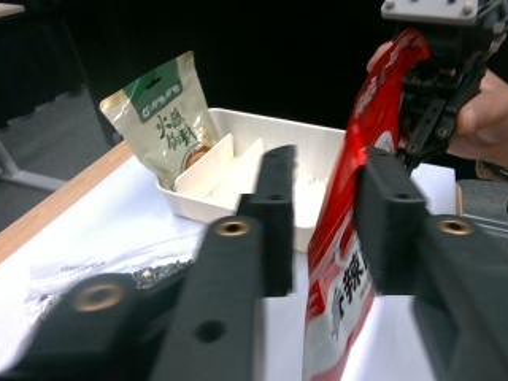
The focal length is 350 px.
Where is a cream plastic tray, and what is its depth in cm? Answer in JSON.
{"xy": [219, 178], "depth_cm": 48.7}
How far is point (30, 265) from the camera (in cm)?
39.3
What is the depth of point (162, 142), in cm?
41.9
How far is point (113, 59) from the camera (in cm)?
131.8
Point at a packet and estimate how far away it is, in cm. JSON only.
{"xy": [154, 110], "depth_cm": 40.0}
